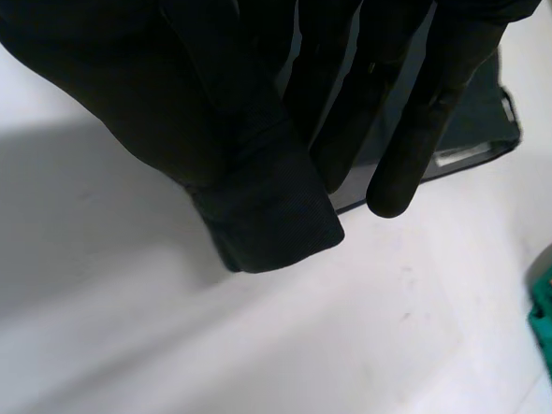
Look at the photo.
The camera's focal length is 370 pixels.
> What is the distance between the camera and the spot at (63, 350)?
~0.155 m
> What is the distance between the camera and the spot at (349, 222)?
~0.260 m
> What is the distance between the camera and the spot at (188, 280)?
~0.190 m
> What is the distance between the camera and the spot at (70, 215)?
~0.166 m
